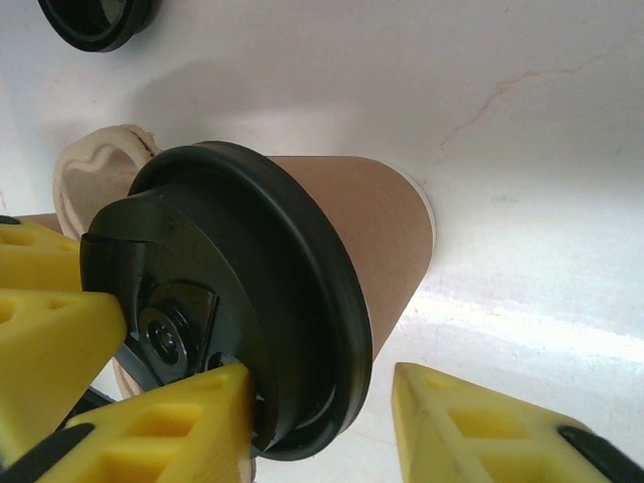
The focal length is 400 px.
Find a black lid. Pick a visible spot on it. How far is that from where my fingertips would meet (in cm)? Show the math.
Where the fingertips would meet: pixel (325, 382), depth: about 9.4 cm
Black lid: pixel (226, 267), depth: about 7.7 cm
Ahead = object depth - fingertip depth = 7.7 - 9.4 = -1.7 cm
Right of the fingertips: about -1.9 cm
Down from the fingertips: about -2.9 cm
Straight-line distance = sqrt(ahead^2 + right^2 + down^2) = sqrt((-1.7)^2 + (-1.9)^2 + (-2.9)^2) = 3.9 cm
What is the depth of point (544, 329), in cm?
15.0
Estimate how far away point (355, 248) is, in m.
0.096
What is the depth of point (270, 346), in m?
0.078
